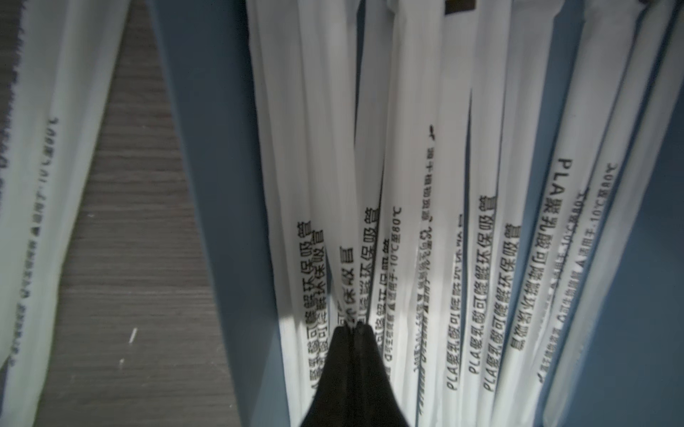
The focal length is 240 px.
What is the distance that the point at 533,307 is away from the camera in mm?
112

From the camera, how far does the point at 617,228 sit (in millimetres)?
106

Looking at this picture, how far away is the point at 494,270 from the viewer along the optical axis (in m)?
0.107

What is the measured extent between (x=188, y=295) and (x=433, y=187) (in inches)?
4.59

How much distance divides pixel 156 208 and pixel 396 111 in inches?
3.98

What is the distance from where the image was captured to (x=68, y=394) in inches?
4.65

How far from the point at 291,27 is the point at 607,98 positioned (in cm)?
11.8

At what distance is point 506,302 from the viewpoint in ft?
0.361

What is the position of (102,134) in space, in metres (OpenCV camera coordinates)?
(-0.090, -0.025, 0.088)

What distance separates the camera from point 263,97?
8.2 cm

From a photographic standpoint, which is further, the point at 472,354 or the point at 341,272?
the point at 472,354

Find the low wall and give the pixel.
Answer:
(207,184)

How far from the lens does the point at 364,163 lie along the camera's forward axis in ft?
0.296

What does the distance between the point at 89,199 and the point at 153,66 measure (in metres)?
0.056

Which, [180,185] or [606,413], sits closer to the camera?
[180,185]

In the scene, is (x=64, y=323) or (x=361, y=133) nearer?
(x=361, y=133)

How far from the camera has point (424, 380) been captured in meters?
0.119

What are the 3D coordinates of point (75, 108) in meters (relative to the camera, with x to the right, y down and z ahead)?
(-0.096, -0.033, 0.085)
